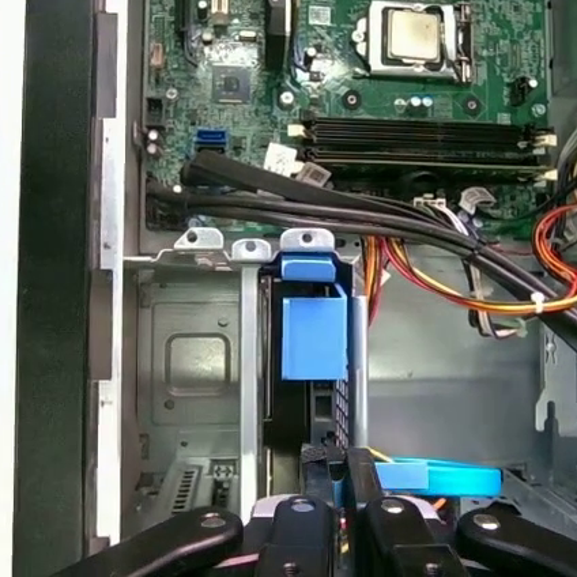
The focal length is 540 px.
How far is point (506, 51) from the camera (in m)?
0.333
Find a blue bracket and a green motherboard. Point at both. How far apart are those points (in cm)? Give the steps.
Blue bracket: pixel (415, 475), depth ≈ 15.8 cm
Green motherboard: pixel (210, 79), depth ≈ 31.1 cm
Offset in the image plane ≈ 18.9 cm
Depth offset = 31.1 - 15.8 = 15.3 cm
Total distance = √(offset in the image plane² + depth offset²) = √(18.9² + 15.3²) = 24.3 cm
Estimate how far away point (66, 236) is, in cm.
14.8
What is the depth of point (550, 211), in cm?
30.4
